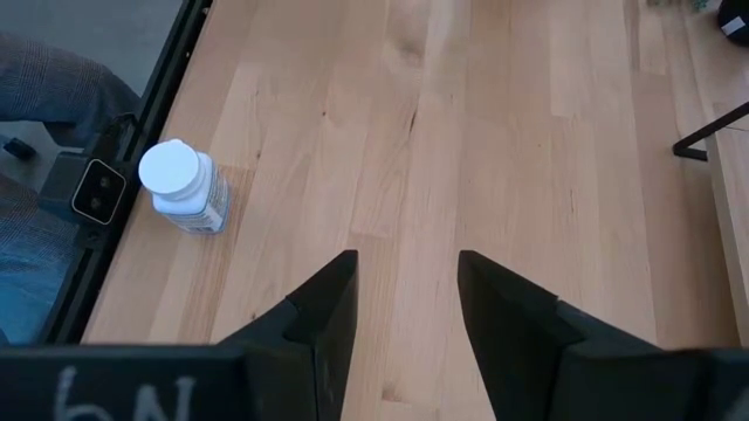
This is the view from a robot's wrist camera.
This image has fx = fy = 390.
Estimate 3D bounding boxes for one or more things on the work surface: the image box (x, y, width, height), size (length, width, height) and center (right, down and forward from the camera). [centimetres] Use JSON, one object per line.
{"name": "white pill bottle", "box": [139, 139, 90, 95], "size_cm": [4.7, 4.3, 8.2], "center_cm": [-13.9, -1.1, 29.6]}

